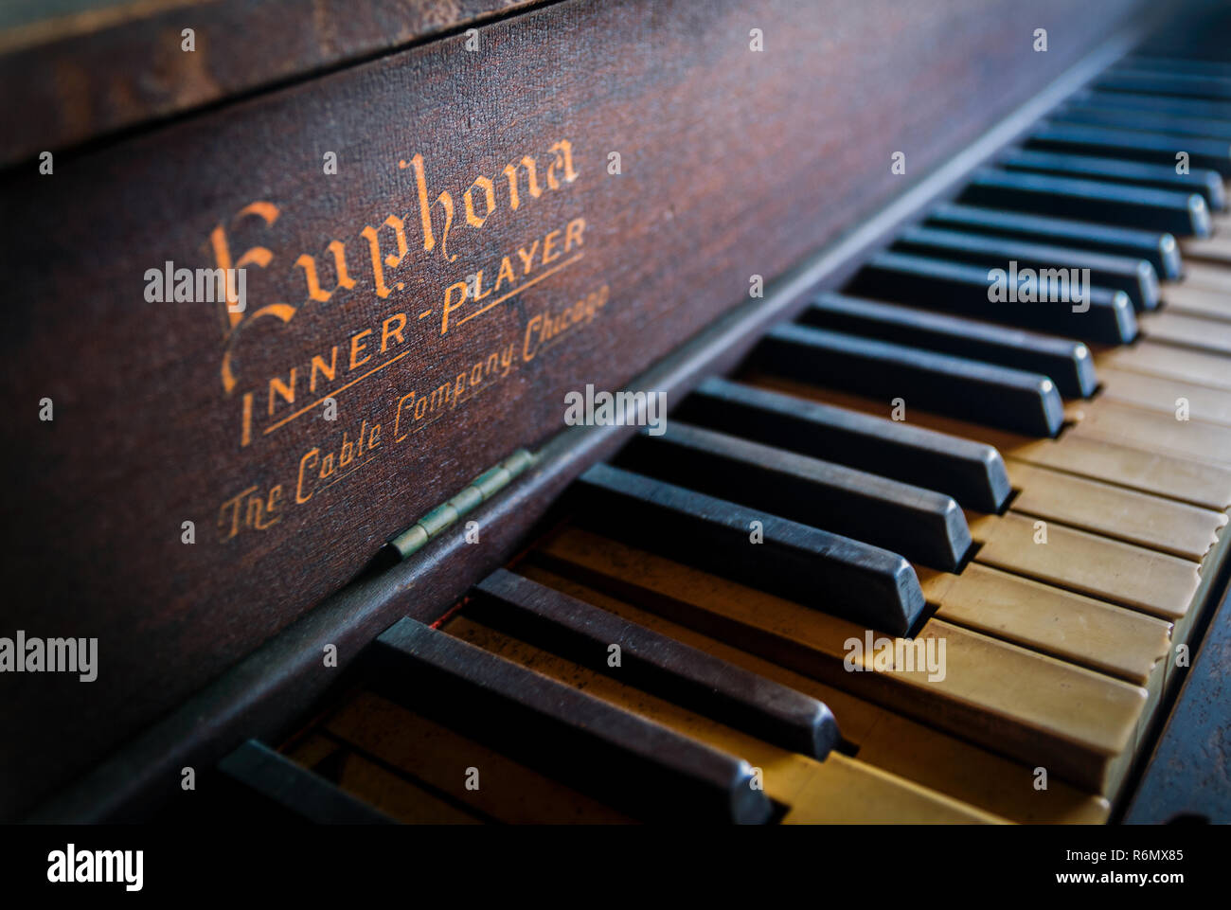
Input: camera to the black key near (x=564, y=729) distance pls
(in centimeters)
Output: The depth is 29.0 cm.
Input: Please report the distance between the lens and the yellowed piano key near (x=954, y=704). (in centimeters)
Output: 30.1 cm from the camera.
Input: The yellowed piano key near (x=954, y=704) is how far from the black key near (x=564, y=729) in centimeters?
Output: 7.5 cm or so.
